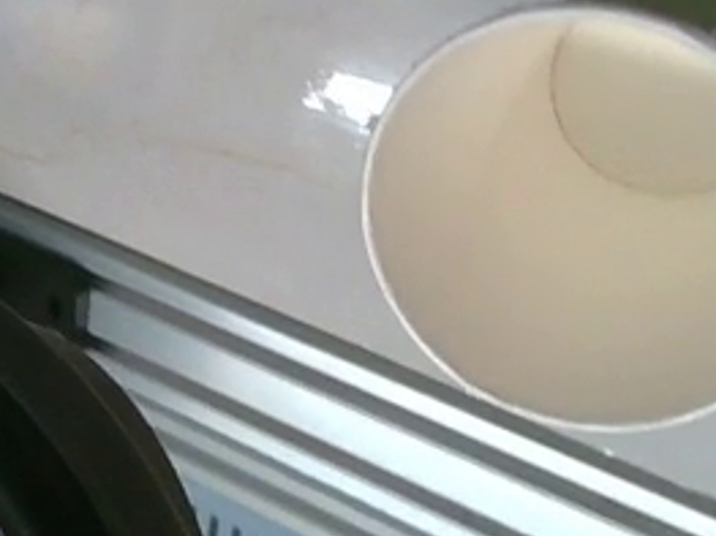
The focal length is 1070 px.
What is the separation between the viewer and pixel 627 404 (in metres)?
0.23

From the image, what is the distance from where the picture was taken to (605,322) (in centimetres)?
26.0

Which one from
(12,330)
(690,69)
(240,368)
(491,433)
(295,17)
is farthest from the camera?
(240,368)

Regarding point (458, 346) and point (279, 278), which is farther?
point (279, 278)

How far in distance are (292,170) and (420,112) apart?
142 millimetres

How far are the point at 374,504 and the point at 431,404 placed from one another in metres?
0.06

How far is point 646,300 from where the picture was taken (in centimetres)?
26.7

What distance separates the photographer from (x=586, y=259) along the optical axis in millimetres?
288

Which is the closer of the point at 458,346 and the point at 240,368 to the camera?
the point at 458,346

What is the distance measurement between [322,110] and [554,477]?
147 millimetres

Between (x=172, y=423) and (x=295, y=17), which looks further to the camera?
(x=172, y=423)

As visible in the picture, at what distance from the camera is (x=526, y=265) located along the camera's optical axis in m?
0.27

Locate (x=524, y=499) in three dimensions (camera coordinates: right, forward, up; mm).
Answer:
(56, 386, -81)

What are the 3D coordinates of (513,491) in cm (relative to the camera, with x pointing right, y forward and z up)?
(5.2, 38.6, -7.8)

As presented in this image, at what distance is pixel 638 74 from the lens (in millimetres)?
307

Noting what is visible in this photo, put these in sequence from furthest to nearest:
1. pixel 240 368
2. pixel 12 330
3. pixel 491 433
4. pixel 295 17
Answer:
1. pixel 240 368
2. pixel 491 433
3. pixel 295 17
4. pixel 12 330

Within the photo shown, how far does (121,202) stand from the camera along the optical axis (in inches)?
15.86

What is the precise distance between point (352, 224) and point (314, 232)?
0.051ft

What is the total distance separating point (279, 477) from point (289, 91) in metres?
0.16

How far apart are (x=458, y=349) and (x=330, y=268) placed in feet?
0.46

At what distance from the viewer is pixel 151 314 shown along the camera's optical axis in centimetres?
42.1

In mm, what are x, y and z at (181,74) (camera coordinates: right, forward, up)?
(-62, 369, 67)

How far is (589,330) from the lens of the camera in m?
0.26
